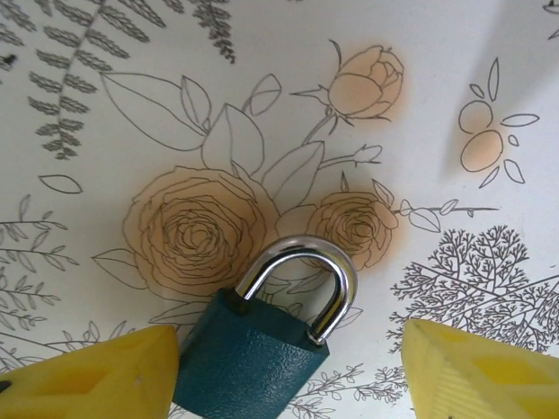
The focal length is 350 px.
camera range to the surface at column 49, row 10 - 7.2 cm.
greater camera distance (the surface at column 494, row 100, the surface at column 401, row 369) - The surface at column 401, row 369.
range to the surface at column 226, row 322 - 9.1 cm.
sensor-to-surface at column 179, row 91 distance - 8.1 cm.
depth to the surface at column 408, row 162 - 9.4 cm.
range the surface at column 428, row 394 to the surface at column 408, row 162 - 5.7 cm.
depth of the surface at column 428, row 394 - 7.6 cm.
